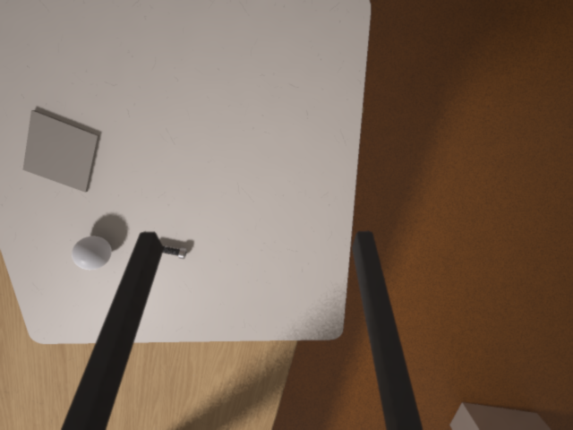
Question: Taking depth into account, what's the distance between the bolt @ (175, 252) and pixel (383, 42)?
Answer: Just about 93.9 cm.

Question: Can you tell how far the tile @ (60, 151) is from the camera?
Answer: Close to 28.6 cm.

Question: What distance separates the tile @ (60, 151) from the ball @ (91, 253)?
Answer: Estimated: 10.0 cm.

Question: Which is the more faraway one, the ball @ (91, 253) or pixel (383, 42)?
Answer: Pixel (383, 42) is further.

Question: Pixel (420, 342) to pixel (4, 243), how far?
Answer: About 144.1 cm, straight-line.

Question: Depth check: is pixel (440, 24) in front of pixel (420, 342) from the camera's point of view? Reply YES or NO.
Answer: YES

